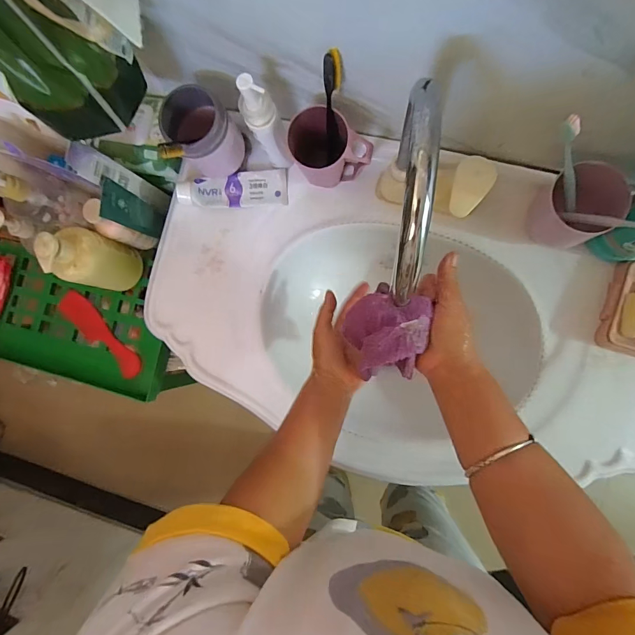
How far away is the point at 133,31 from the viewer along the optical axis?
0.296 metres

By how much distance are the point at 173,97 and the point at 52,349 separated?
0.544m

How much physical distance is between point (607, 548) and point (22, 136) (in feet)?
2.738

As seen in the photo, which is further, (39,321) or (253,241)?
(39,321)

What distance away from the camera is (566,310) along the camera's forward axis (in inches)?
20.50

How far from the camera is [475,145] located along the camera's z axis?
0.505 metres

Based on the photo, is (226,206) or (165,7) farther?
(226,206)

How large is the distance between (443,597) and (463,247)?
42.4cm

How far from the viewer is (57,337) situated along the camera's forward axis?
73.3 centimetres

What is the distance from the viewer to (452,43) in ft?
1.147

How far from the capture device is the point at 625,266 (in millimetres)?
494

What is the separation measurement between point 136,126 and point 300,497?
22.54 inches

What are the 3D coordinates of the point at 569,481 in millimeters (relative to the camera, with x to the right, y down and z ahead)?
(212, 138, 314)

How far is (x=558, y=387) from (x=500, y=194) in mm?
283

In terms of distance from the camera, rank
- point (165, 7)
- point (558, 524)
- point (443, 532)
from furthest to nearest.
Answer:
point (443, 532)
point (165, 7)
point (558, 524)

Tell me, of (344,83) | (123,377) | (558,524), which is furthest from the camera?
(123,377)

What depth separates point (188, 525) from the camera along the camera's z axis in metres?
0.313

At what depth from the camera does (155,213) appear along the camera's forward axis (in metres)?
0.609

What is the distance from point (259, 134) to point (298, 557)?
48.1cm

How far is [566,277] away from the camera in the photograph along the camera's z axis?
1.719 feet

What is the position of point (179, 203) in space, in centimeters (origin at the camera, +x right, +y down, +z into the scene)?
(-21.3, -17.6, 57.4)

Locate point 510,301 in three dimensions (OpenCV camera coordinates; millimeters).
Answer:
(274, -23, 528)

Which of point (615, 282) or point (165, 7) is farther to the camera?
point (615, 282)
